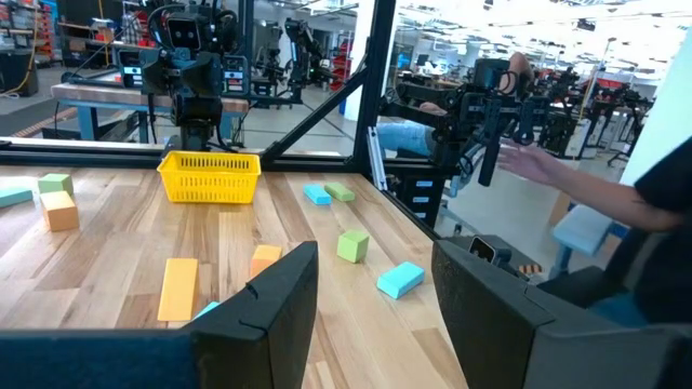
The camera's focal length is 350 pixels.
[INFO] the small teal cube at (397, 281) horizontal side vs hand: right
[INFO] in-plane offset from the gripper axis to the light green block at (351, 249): left: 0.01 m, down: 0.16 m
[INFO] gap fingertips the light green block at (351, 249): 0.35 m
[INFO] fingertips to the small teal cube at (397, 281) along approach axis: 0.25 m
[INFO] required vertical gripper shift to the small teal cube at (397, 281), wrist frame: down: 0.18 m
